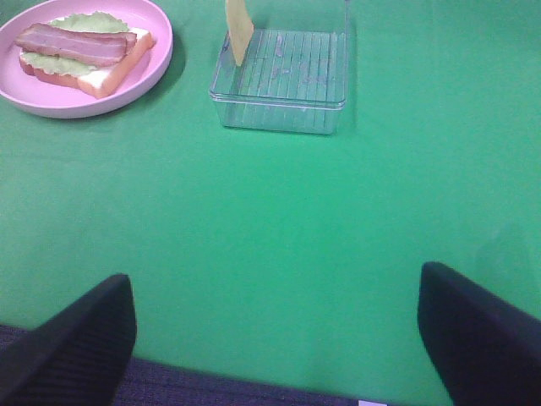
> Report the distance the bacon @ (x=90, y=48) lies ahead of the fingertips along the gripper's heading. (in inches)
15.9 in ahead.
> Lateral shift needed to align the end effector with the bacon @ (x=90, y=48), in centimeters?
Something like 19.3 cm to the left.
